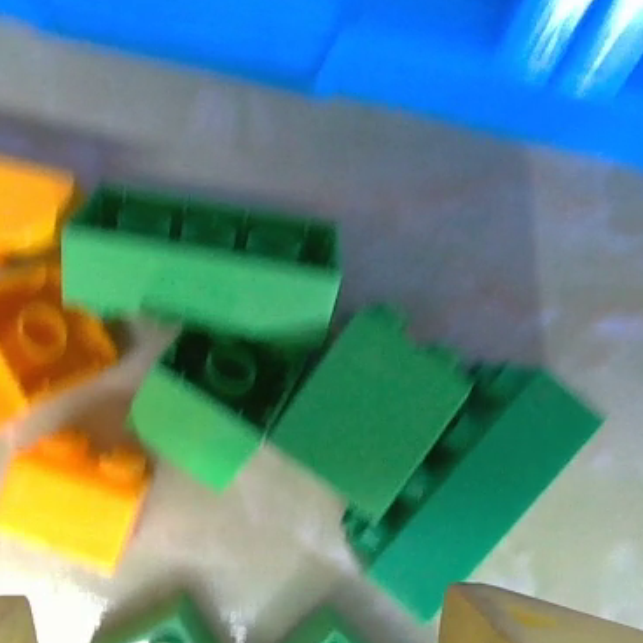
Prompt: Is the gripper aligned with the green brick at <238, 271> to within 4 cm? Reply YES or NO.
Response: YES

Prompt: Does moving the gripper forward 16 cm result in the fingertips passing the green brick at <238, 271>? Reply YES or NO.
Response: YES

